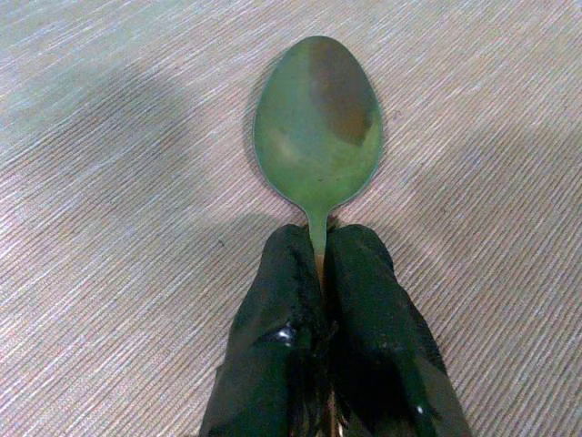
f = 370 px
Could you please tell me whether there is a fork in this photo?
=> No, there is no fork in view.
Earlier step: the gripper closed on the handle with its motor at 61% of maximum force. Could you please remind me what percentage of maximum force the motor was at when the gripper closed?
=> The motor was at 61% of maximum force.
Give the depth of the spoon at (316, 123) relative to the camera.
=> about 118 mm
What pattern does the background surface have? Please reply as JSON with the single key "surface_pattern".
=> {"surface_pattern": "fine diagonal lines"}
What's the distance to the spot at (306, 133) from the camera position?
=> about 118 mm
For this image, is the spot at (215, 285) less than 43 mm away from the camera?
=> no
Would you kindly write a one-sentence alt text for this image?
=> Two black gripper fingers hold a shiny metal spoon by its handle above a light surface.
